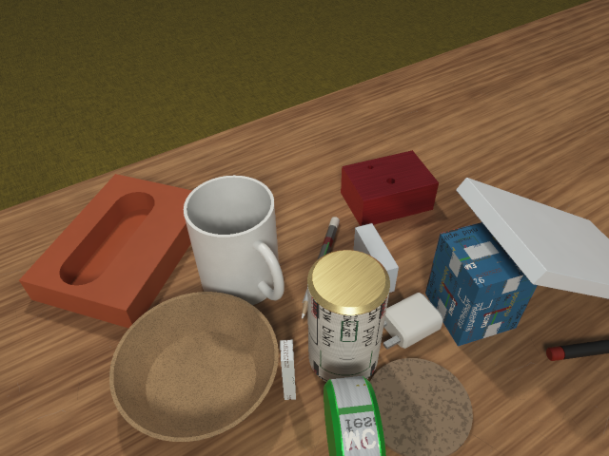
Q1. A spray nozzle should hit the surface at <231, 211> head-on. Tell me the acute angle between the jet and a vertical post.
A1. about 90°

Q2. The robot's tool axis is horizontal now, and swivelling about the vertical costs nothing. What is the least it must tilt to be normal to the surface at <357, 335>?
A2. about 0°

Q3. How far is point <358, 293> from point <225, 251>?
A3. about 14.1 cm

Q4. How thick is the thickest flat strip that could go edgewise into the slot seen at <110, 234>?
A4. about 4.8 cm

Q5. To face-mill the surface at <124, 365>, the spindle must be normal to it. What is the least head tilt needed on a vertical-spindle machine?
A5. about 63°

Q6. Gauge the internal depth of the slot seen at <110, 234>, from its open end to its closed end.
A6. about 2.8 cm

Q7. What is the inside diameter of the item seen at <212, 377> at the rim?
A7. about 14.0 cm

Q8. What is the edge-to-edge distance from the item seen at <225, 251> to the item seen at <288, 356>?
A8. about 6.3 cm

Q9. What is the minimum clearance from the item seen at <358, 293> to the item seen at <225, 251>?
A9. about 3.7 cm

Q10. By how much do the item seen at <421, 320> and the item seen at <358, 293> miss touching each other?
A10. about 0.3 cm

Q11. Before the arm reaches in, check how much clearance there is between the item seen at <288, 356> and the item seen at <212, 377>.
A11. about 0.3 cm

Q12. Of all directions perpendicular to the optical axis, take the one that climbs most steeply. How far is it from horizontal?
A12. about 45°

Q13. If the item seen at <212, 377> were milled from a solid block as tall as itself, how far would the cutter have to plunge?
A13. about 3.5 cm

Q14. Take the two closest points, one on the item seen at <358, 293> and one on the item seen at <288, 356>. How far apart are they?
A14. about 1.9 cm

